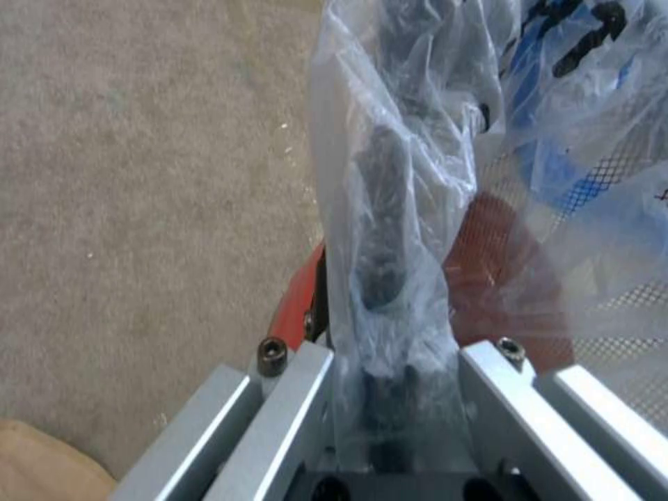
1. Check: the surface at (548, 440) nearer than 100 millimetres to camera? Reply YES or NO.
YES
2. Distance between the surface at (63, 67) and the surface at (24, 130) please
112 millimetres
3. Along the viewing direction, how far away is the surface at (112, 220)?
441 millimetres
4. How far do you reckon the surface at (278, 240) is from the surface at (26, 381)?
329 millimetres
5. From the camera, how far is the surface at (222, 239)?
512 millimetres
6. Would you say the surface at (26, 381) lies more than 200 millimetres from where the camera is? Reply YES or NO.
YES
